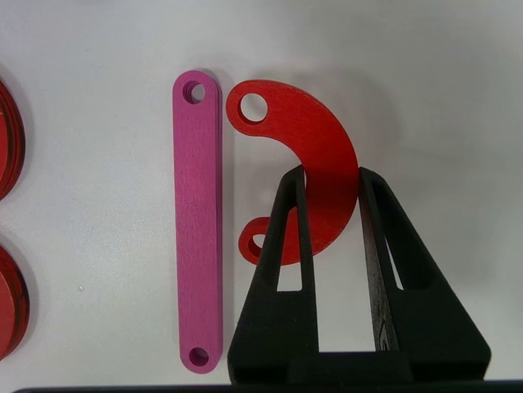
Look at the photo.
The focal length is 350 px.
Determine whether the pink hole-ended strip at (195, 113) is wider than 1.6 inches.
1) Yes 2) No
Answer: 2) No
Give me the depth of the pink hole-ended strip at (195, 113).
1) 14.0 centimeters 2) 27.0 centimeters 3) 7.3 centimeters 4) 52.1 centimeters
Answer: 1) 14.0 centimeters
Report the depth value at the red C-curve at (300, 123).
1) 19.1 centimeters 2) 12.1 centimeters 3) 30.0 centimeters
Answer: 2) 12.1 centimeters
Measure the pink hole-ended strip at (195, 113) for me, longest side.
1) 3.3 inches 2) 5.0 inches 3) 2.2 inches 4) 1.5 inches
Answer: 2) 5.0 inches
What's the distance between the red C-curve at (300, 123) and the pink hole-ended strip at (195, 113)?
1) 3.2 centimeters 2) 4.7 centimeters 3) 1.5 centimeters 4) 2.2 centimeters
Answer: 2) 4.7 centimeters
